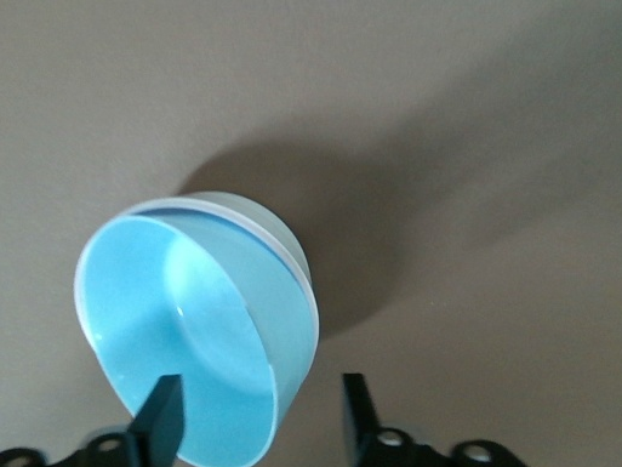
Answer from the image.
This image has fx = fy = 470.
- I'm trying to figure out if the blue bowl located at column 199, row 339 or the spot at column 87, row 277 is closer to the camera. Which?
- The spot at column 87, row 277.
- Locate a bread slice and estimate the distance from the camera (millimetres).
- Not in view.
